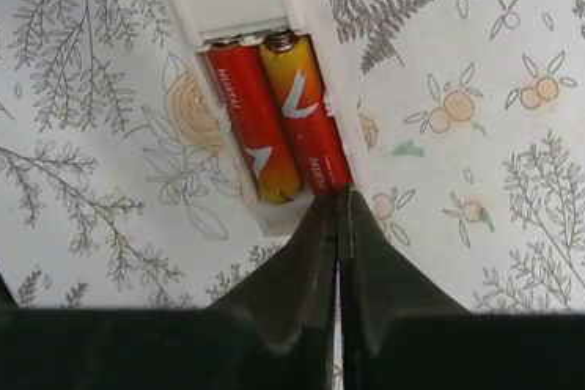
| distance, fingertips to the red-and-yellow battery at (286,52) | 0.048 meters |
